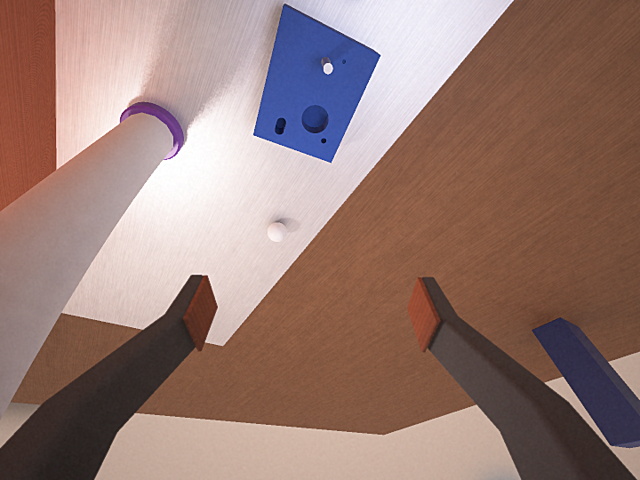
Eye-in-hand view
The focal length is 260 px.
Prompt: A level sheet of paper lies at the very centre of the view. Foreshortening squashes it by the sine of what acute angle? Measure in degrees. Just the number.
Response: 47

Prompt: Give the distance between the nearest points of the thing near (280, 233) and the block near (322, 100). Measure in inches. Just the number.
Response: 7

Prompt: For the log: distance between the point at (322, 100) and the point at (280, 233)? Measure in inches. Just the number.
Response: 11

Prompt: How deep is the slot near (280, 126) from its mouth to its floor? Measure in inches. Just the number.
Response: 1

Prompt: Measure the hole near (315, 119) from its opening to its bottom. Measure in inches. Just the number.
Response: 1

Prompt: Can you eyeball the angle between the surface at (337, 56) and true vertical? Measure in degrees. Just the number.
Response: 89

